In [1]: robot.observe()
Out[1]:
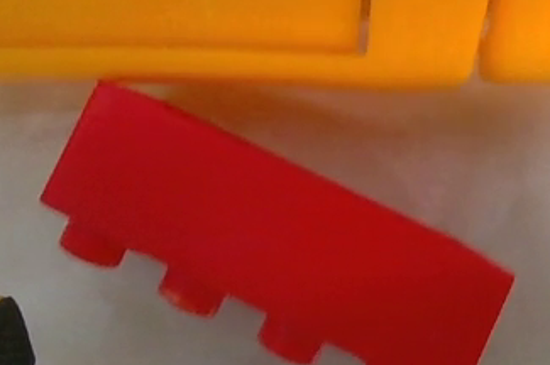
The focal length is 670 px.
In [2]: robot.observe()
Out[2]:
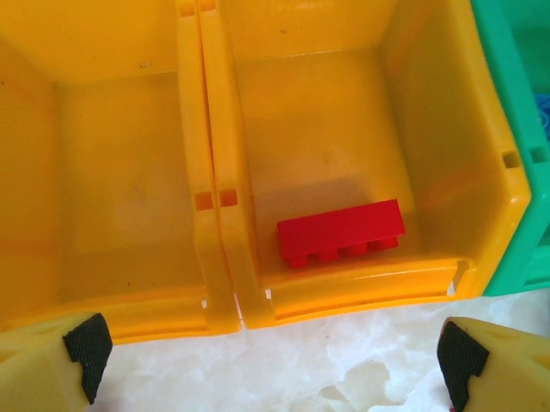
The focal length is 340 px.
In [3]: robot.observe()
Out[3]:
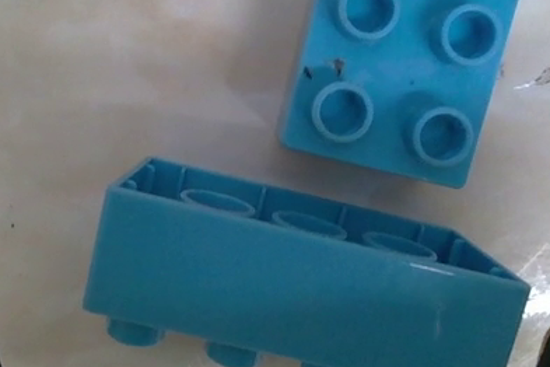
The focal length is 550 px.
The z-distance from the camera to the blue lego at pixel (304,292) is 7.9 centimetres.
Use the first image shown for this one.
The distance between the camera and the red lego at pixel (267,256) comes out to 9.8 centimetres.
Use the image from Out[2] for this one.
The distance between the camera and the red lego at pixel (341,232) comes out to 17.2 centimetres.
